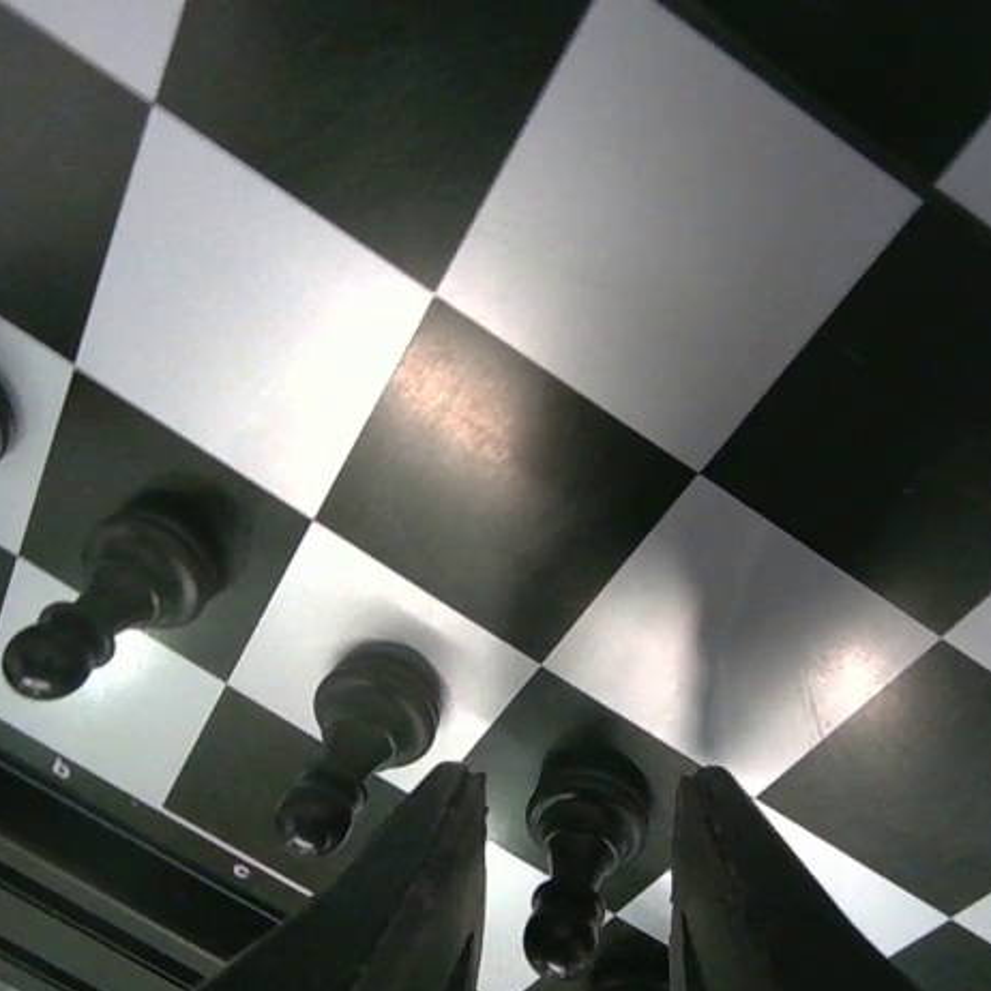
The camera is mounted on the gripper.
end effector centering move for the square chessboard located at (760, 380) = 2 cm to the right / 5 cm up
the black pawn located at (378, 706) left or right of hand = left
